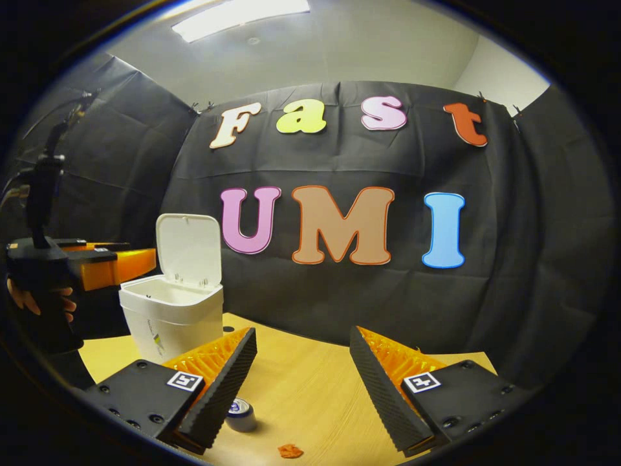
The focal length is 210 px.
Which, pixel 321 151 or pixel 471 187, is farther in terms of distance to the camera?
pixel 321 151

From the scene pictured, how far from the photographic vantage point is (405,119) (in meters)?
0.67

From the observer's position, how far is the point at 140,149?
766mm

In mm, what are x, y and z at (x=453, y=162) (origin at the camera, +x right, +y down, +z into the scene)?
(500, -294, 589)

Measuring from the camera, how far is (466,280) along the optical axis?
533mm

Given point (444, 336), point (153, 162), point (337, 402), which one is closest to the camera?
point (337, 402)

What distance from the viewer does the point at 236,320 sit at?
2.463 feet

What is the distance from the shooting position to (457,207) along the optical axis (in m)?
0.57

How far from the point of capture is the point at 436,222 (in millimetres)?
590

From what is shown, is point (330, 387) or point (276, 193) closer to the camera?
point (330, 387)

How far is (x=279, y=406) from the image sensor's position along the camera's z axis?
0.936 feet

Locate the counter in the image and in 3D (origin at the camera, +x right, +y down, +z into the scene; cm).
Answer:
(314, 388), at (1.2, 39.8, 36.2)

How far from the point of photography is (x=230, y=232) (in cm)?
82.4

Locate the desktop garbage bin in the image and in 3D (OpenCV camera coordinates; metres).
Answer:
(173, 317), at (-0.217, 0.145, 0.259)

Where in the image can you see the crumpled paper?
(288, 450)

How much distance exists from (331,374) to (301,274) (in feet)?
1.27

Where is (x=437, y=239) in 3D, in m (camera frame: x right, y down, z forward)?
(0.397, 0.013, 0.583)

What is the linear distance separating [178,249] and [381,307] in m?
0.61

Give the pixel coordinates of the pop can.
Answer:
(241, 414)

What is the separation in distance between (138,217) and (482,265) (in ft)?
4.80

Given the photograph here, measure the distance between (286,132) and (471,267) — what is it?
904mm
